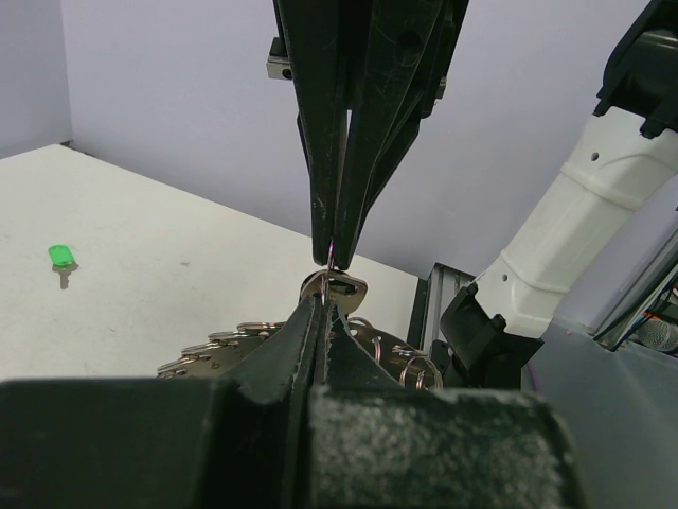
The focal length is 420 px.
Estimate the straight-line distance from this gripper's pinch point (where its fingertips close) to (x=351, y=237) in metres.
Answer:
0.028

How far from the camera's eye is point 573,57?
0.535 meters

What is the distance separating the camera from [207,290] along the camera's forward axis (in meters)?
0.537

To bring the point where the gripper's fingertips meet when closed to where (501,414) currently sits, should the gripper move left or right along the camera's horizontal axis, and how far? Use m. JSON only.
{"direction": "right", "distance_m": 0.018}

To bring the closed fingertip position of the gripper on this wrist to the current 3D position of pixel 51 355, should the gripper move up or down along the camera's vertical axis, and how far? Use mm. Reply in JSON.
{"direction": "down", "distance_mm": 77}

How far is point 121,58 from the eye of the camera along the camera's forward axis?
2.312 ft

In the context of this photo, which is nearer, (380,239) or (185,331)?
(185,331)

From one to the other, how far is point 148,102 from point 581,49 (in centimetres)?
67.6

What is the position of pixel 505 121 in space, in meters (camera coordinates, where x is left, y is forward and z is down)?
(-0.242, 0.593, -0.197)

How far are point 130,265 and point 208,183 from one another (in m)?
0.283

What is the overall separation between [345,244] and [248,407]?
11.8 cm

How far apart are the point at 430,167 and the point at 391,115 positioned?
0.544 meters

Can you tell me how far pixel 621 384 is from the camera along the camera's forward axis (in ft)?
1.955

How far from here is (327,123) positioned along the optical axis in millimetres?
138

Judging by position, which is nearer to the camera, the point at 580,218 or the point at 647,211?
the point at 580,218

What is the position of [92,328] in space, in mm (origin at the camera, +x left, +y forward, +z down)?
(260, 440, 73)

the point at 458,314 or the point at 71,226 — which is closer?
the point at 458,314

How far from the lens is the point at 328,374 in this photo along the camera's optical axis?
8.1 centimetres

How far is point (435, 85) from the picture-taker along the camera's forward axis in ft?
0.561

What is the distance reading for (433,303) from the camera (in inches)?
25.12

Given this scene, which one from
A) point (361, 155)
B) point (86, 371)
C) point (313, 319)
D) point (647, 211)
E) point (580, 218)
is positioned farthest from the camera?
point (647, 211)

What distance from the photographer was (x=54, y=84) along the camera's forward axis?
0.726 metres

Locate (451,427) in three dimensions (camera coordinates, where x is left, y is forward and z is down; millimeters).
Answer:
(-9, 31, 13)

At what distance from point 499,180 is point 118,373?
568 millimetres

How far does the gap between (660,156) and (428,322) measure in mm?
359

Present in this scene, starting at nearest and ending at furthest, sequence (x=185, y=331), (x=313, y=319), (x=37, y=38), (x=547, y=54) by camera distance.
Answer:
(x=313, y=319) → (x=185, y=331) → (x=547, y=54) → (x=37, y=38)

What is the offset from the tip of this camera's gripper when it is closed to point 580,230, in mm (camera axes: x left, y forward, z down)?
(-199, 181, -40)
